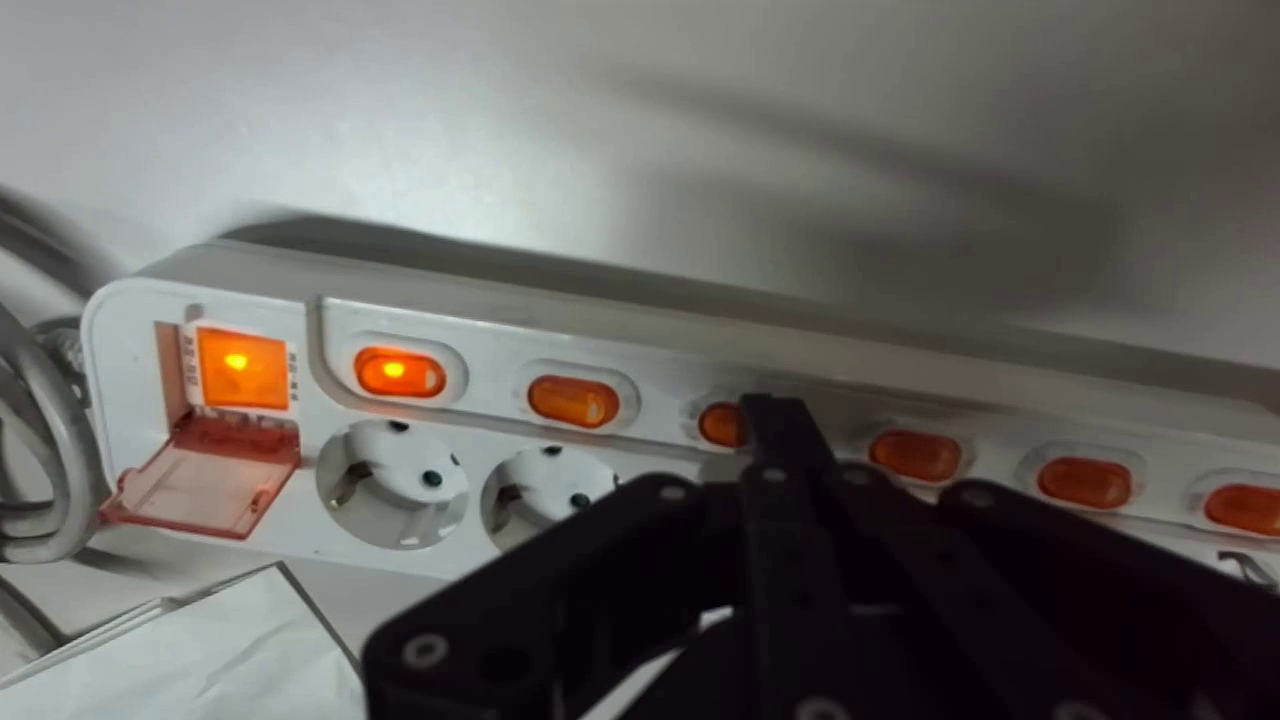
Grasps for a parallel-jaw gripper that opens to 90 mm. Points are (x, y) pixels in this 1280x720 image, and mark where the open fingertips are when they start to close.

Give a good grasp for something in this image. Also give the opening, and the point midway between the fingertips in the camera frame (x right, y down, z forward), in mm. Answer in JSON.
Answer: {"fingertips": [[221, 545], [225, 396]], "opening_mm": 43, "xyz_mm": [-103, 27, 180]}

